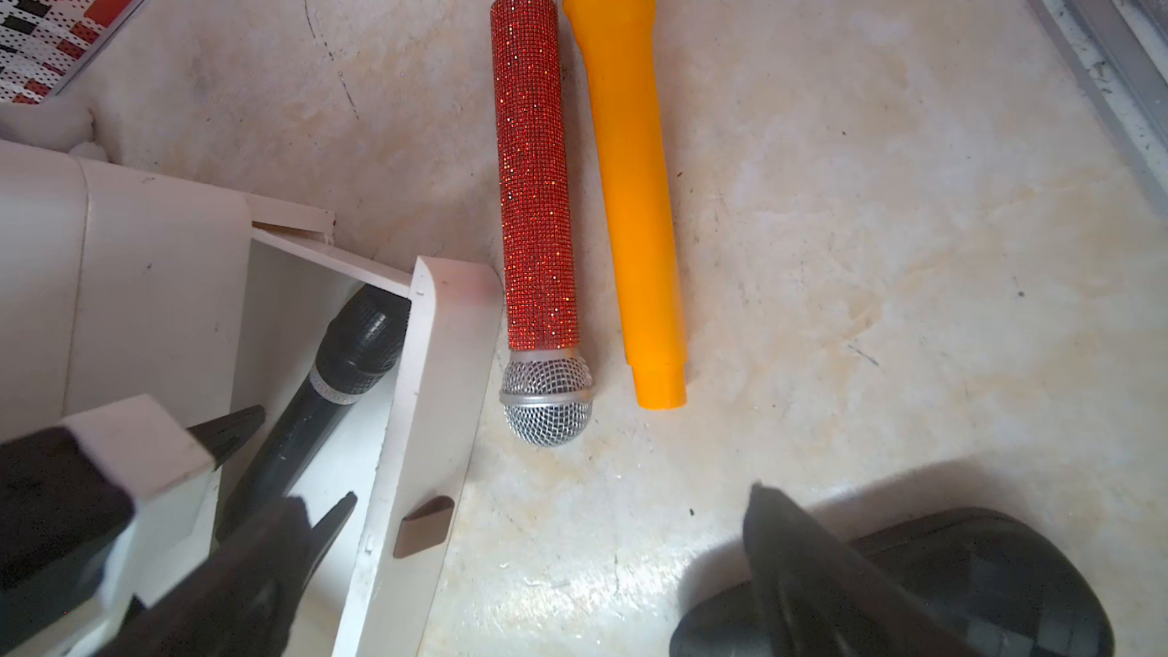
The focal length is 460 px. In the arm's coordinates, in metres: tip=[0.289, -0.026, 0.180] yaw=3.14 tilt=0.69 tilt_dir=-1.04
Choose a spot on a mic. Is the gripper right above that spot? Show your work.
Mic: pixel (362, 344)
Spot straight below the gripper: (645, 408)
Offset right in the image ≈ -0.158 m
Offset up in the image ≈ 0.032 m
Image right, in the arm's axes = (cos(yaw), sin(yaw)) = (cos(3.14), sin(3.14)) = (-1.000, 0.002)
Image up, in the arm's axes = (-sin(yaw), cos(yaw)) = (-0.002, -1.000)
Move = offset right × image right + offset up × image up = -0.158 × (-1.000, 0.002) + 0.032 × (-0.002, -1.000) = (0.158, -0.032) m
Goal = tip + move = (0.289, -0.026) + (0.158, -0.032) = (0.447, -0.058) m
Distance to move = √(0.158² + (-0.032)²) = 0.161 m
Lined up (within 0.02 m)? 0.161 ≥ 0.02, so no
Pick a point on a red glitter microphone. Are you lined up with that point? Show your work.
Red glitter microphone: pixel (547, 389)
Spot straight below the gripper: (645, 408)
Offset right in the image ≈ -0.041 m
Offset up in the image ≈ 0.012 m
Image right, in the arm's axes = (cos(yaw), sin(yaw)) = (cos(3.14), sin(3.14)) = (-1.000, 0.002)
Image up, in the arm's axes = (-sin(yaw), cos(yaw)) = (-0.002, -1.000)
Move = offset right × image right + offset up × image up = -0.041 × (-1.000, 0.002) + 0.012 × (-0.002, -1.000) = (0.041, -0.012) m
Goal = tip + move = (0.289, -0.026) + (0.041, -0.012) = (0.330, -0.038) m
Distance to move = √(0.041² + (-0.012)²) = 0.043 m
Lined up (within 0.02 m)? 0.043 ≥ 0.02, so no
